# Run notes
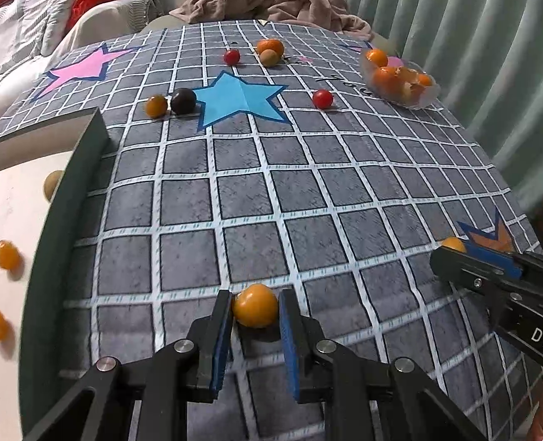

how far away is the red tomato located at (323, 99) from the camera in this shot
245 mm
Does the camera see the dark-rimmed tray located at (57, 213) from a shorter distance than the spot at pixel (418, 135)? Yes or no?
yes
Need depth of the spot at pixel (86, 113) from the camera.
166 mm
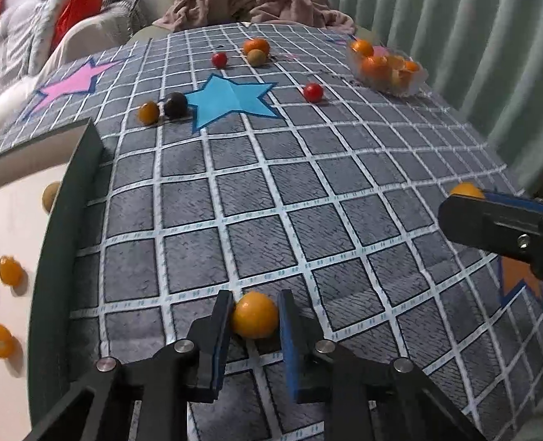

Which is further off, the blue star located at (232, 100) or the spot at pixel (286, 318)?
the blue star located at (232, 100)
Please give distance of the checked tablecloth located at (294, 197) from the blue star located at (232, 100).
144 mm
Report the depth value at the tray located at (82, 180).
150 mm
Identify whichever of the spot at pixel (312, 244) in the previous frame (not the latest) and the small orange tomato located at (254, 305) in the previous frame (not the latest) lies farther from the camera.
the spot at pixel (312, 244) in the previous frame (not the latest)
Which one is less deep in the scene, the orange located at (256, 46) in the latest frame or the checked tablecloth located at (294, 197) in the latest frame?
the checked tablecloth
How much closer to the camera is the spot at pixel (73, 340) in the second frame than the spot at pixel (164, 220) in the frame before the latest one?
53 mm
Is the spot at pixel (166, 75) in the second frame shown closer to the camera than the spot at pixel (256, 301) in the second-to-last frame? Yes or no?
no
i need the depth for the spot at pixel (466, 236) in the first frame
184 mm
